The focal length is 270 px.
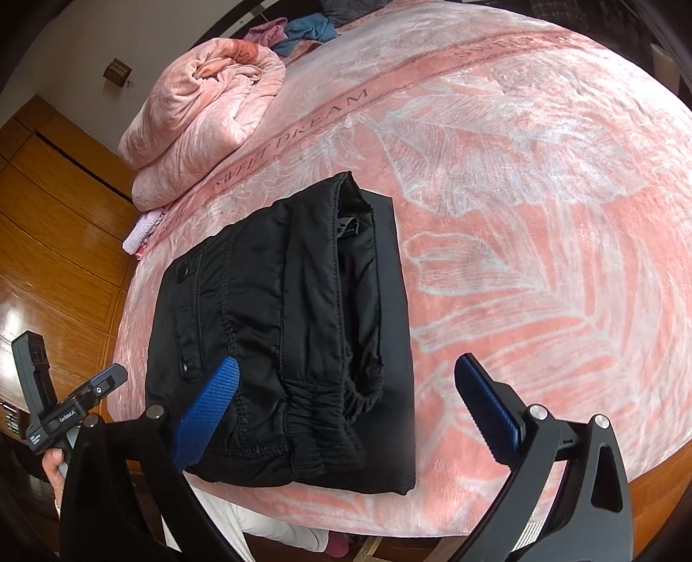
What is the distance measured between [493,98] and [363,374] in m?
0.32

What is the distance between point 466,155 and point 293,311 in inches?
8.08

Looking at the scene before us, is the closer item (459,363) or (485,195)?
(459,363)

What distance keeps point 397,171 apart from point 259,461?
0.27 m

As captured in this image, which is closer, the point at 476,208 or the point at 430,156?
the point at 476,208

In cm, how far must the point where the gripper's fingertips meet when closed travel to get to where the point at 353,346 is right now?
0.8

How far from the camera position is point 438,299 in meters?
0.17

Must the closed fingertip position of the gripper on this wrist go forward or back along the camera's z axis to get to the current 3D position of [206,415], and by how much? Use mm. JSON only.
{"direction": "back", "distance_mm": 55}

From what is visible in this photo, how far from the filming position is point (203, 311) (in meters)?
0.17

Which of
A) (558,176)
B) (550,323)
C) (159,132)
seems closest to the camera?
(550,323)

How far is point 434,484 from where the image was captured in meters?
0.12

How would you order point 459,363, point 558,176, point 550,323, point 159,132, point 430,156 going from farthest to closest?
point 159,132, point 430,156, point 558,176, point 550,323, point 459,363

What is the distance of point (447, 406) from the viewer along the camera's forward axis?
5.45 inches

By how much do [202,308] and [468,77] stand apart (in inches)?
16.45

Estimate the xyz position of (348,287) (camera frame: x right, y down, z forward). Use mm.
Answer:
(0, 3, 152)

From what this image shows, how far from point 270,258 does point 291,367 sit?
2.48 inches

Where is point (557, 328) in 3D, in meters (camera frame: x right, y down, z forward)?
(0.124, 0.027, 0.119)

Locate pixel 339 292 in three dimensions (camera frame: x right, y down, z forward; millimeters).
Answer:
(-4, 4, 122)

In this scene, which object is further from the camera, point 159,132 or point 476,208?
point 159,132

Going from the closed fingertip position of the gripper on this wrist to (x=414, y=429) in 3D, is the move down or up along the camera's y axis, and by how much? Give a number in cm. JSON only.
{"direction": "down", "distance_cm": 5.4}

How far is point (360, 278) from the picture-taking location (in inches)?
5.79

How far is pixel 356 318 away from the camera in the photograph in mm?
139

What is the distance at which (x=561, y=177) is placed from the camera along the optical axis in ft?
0.48

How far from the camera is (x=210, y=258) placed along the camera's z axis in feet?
0.60

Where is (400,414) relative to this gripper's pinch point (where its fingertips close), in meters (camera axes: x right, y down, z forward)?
(0.028, 0.036, 0.002)

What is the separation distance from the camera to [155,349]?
0.23 meters

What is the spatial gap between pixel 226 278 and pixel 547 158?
0.27 metres
